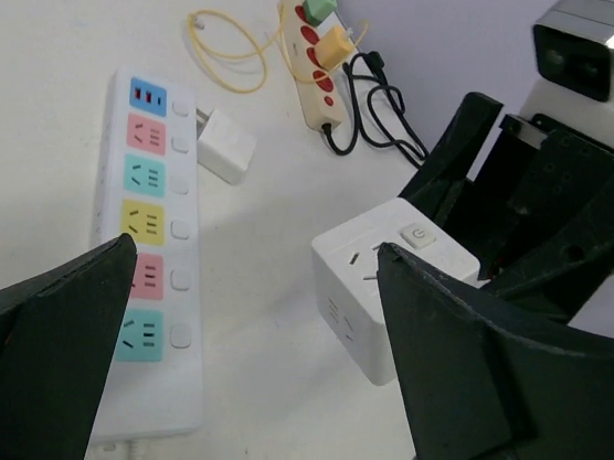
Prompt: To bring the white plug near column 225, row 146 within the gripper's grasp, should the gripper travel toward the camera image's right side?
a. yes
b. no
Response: b

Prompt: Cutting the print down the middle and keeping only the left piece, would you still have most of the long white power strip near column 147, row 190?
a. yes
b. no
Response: a

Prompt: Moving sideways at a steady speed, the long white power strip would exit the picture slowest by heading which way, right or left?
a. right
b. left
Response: a

